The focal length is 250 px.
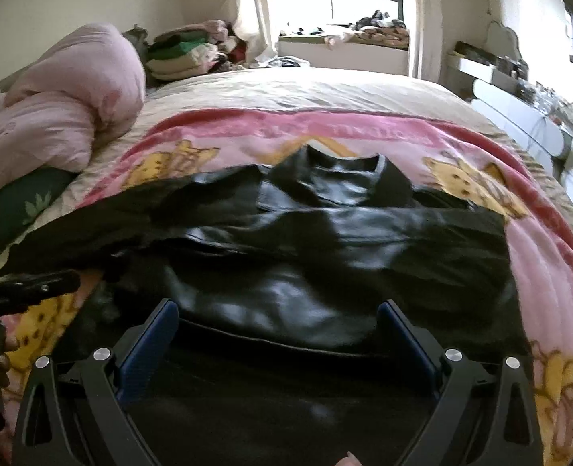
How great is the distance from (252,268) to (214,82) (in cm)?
138.1

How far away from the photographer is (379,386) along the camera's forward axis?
0.476ft

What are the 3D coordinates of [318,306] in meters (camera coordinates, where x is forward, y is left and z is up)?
(0.182, -0.025, -0.056)

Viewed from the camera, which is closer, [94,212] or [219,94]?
[94,212]

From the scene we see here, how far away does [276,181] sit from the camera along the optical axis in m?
0.321

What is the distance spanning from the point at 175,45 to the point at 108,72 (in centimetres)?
131.3

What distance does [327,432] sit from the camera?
12.6cm

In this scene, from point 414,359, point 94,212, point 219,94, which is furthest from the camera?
point 219,94

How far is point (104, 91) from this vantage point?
489 mm

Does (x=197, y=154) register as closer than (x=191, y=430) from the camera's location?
No

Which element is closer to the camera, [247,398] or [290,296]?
[247,398]

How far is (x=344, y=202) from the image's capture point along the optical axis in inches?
11.69

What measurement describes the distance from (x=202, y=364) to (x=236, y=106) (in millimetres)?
763

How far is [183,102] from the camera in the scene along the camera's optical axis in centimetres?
88.6

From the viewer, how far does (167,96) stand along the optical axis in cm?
110.0

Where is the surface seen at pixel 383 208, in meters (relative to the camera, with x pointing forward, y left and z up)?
(0.247, -0.104, 0.026)

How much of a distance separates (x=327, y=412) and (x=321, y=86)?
3.387ft

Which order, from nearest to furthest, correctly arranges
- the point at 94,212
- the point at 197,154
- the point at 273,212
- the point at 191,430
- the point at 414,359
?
1. the point at 414,359
2. the point at 191,430
3. the point at 273,212
4. the point at 94,212
5. the point at 197,154

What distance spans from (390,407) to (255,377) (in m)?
0.105

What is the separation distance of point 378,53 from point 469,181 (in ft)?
8.285

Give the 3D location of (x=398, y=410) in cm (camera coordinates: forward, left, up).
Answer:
(13.2, -8.4, -13.0)

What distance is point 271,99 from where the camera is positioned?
747 millimetres

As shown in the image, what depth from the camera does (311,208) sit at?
287mm
